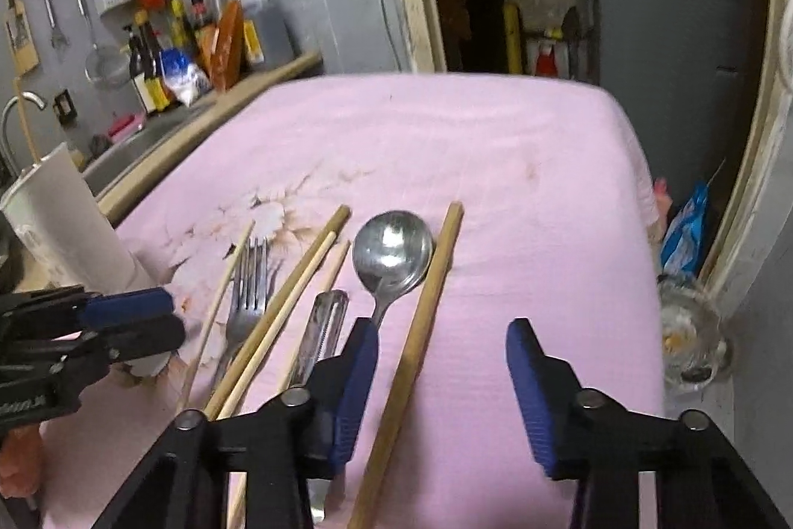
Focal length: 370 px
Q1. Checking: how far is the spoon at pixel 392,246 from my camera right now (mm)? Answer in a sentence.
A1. The estimated depth of the spoon at pixel 392,246 from the camera is 183 millimeters.

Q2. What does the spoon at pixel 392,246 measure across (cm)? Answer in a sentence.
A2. The spoon at pixel 392,246 is roughly 4.5 centimeters across.

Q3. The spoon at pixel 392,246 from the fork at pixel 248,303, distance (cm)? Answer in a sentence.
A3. The segment joining the spoon at pixel 392,246 and the fork at pixel 248,303 has a length of 9.6 centimeters.

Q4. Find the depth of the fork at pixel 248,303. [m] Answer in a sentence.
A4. The fork at pixel 248,303 lies at roughly 0.194 meters from the camera.

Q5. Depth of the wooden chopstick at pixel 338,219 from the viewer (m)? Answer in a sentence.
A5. Relative to the camera, the wooden chopstick at pixel 338,219 sits at a depth of 0.235 meters.

